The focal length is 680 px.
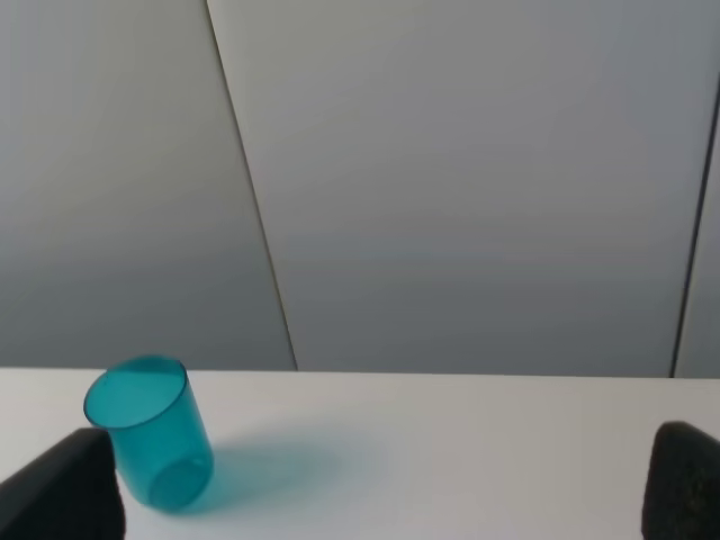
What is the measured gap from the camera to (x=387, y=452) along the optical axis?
529mm

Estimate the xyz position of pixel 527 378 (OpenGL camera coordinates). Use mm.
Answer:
(139, -90, -579)

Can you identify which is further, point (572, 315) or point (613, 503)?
point (572, 315)

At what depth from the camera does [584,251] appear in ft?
2.15

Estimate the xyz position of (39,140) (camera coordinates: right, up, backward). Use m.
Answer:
(-0.315, 0.129, -0.677)

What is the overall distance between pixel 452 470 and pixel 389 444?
0.177 ft

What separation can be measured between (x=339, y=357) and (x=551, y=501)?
356 millimetres

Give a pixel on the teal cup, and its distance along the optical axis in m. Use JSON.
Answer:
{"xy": [151, 433], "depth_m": 0.456}

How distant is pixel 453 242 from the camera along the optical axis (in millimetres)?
670

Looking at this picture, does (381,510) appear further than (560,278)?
No

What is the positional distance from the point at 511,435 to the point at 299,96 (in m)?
0.34

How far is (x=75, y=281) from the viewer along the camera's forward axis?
794 mm

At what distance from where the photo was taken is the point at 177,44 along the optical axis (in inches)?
23.46

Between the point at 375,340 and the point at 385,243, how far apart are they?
0.443ft

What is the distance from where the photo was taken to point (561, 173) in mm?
609

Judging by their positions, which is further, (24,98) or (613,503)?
(24,98)

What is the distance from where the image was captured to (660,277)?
2.167 ft

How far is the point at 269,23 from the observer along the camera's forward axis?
570 millimetres
